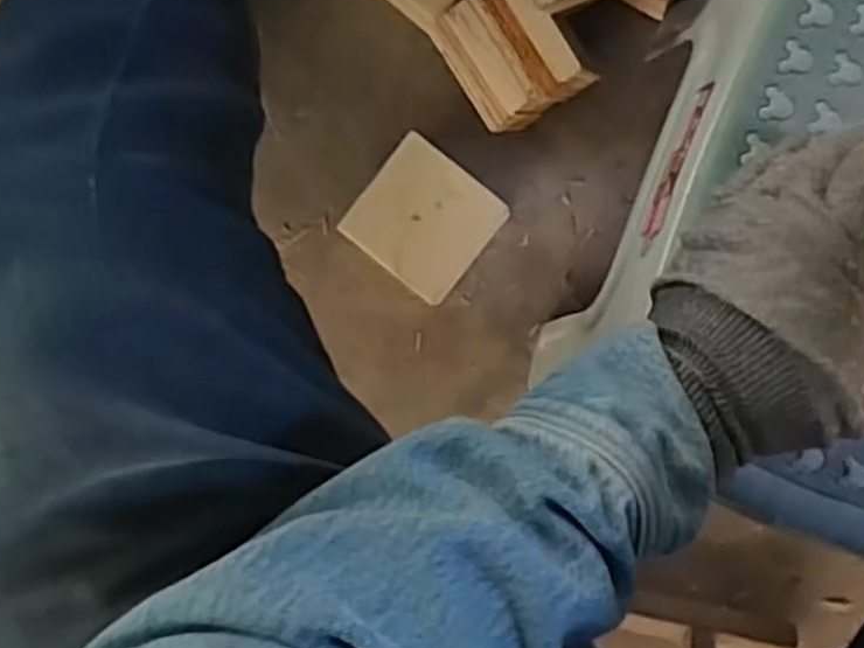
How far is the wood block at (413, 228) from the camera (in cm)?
71.3
